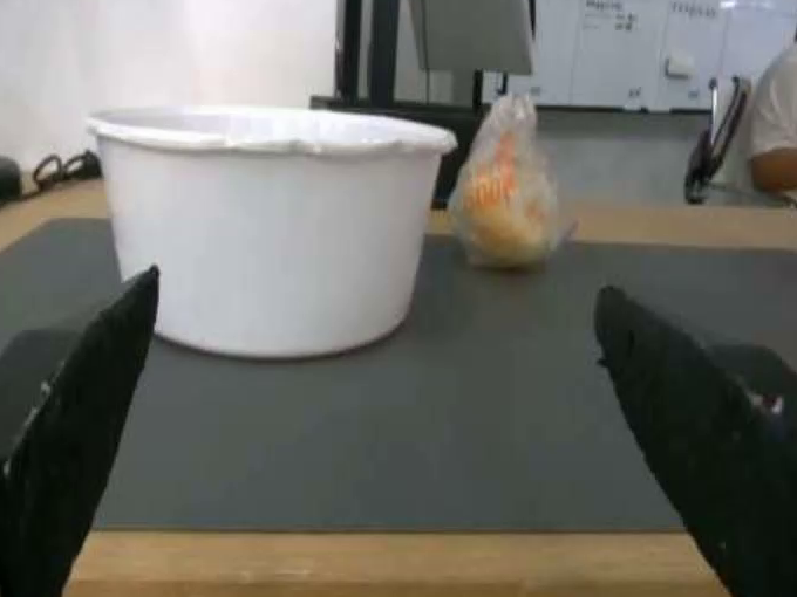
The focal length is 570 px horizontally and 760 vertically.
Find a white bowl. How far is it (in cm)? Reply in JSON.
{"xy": [279, 218], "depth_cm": 27.4}
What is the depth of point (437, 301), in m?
0.405
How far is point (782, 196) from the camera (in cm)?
183.6
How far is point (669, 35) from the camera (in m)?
2.851
